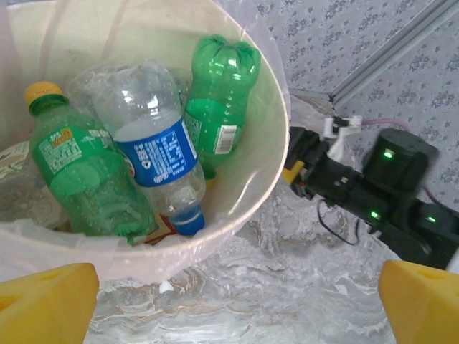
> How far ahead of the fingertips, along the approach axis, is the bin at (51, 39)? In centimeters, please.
around 23.6 centimeters
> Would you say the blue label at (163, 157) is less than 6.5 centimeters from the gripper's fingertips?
no
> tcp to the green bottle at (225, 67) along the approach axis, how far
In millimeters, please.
around 186 millimeters
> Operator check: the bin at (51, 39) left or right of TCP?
left
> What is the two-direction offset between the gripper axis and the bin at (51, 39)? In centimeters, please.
18.4 centimeters left, 7.2 centimeters up
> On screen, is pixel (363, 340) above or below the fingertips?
below
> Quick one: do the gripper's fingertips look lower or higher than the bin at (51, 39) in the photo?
lower
